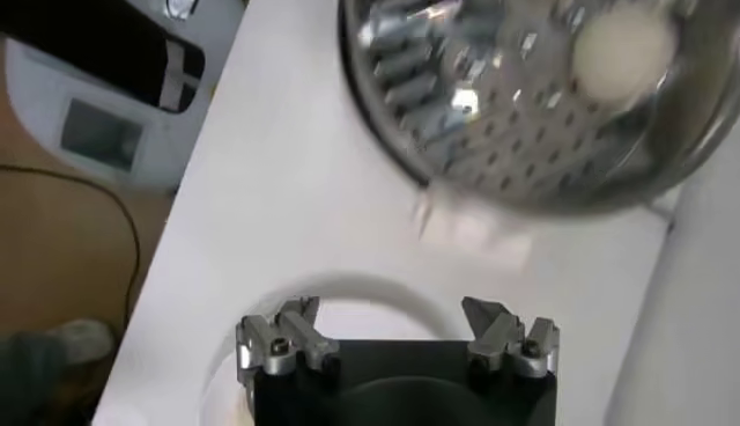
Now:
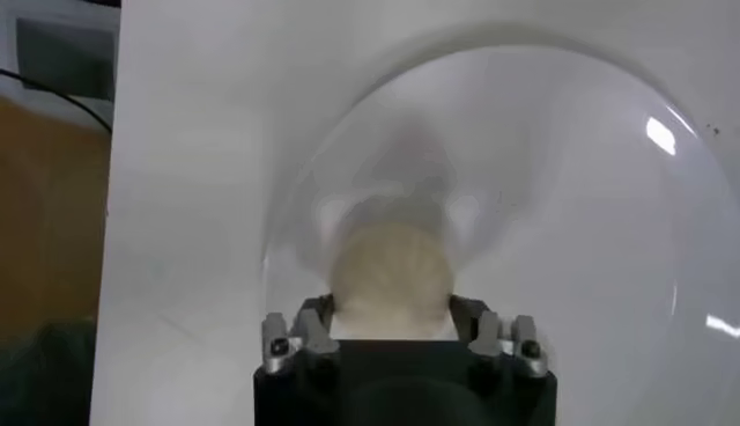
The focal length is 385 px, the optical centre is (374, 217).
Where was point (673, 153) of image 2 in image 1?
hidden
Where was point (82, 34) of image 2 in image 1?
[116, 122]
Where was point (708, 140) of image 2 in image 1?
hidden
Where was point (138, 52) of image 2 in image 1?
[159, 258]
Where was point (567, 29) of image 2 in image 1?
[400, 289]
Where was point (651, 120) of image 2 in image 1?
hidden
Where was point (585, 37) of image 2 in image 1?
[410, 295]
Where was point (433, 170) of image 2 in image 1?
hidden
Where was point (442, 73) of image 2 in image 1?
[319, 309]
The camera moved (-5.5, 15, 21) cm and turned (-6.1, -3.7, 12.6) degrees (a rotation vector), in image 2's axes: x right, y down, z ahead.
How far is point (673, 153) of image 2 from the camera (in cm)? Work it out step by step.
In image 1: hidden, so can't triangulate
Depth ≈ 24.9 cm
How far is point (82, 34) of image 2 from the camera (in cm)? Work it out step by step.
In image 1: (116, 122)
Lens distortion: small
With the camera's turn undone = (116, 122) rotated by (6.1, 3.7, -12.6) degrees = (126, 138)
Parallax in y = 138 − 34 = 104 px
Pixels from centre = 138 − 217 = -79 px
Depth = (focal length × move down − pixels from centre × move ahead) / parallax = (385 × 15 − (-79) × 21) / 104 = (5775 − (-1659)) / 104 = 7434 / 104 = 71.5 cm
